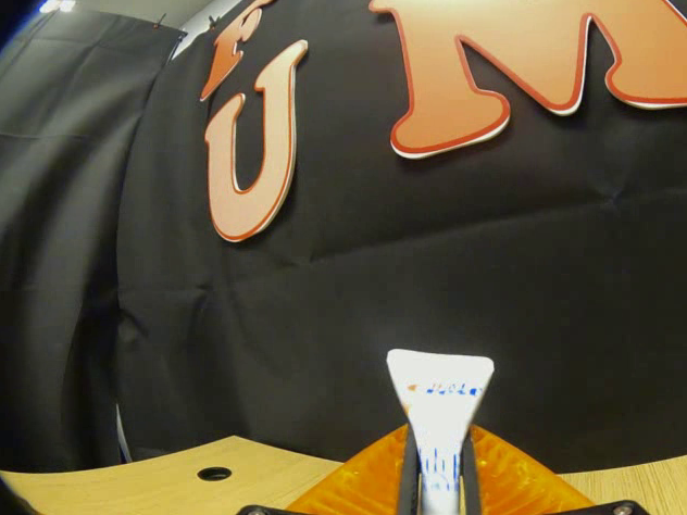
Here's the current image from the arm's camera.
Find a tube and give the pixel. If something is missing from the image, reply 'can't see it'.
Answer: (439, 417)
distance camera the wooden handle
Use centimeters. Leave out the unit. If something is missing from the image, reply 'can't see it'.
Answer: can't see it
